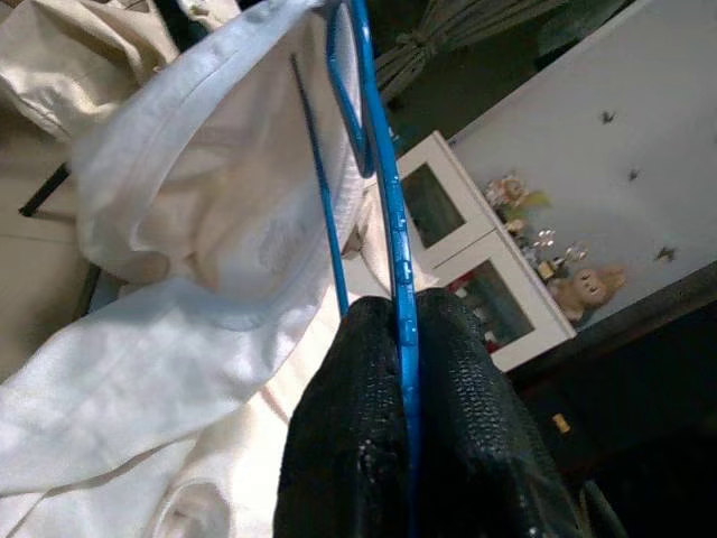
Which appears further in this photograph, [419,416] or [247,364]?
[247,364]

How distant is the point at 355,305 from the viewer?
8.7 centimetres

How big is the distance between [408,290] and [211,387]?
0.18 metres

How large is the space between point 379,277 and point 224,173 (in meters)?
0.53

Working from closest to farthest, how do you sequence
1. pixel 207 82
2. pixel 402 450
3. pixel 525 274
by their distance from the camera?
pixel 402 450, pixel 207 82, pixel 525 274

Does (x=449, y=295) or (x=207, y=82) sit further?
(x=207, y=82)

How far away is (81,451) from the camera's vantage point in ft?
0.64

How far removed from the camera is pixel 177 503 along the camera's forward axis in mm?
226

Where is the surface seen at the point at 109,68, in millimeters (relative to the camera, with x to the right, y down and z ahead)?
(-246, -193, 446)

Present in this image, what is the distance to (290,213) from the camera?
0.655 ft

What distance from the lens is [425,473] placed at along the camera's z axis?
64mm

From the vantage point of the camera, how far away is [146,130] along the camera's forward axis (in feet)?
0.58

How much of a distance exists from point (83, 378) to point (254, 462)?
124mm

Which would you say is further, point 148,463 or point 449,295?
point 148,463

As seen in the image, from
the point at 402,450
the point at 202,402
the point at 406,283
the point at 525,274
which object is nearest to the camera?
the point at 402,450

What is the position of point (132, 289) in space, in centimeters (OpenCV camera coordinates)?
(-13.4, 1.6, 26.8)

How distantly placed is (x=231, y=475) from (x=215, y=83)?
0.685ft

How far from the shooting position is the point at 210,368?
22.5 centimetres

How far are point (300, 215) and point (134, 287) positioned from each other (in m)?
0.13

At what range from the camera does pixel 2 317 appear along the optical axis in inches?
35.29

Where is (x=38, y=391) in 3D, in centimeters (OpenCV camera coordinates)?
(-13.6, 5.5, 19.2)

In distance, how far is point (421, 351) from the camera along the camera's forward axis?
74 millimetres
